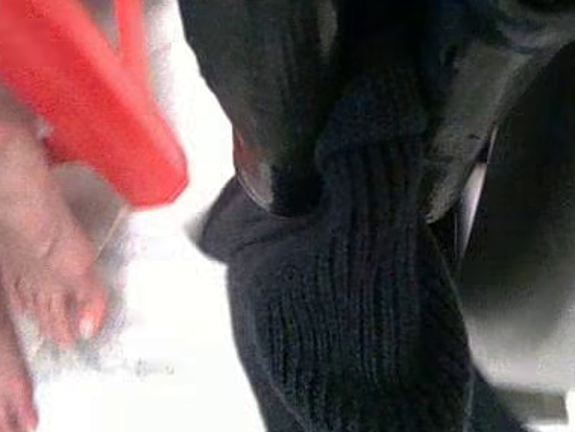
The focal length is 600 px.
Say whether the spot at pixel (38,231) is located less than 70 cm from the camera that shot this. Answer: Yes.
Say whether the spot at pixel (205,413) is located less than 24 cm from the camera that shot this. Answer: No.
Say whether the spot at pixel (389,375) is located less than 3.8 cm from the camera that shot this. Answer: No.
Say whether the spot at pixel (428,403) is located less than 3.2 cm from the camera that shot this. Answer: No.
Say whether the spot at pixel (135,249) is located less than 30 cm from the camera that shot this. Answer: No.
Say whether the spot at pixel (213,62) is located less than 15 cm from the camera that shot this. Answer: Yes.
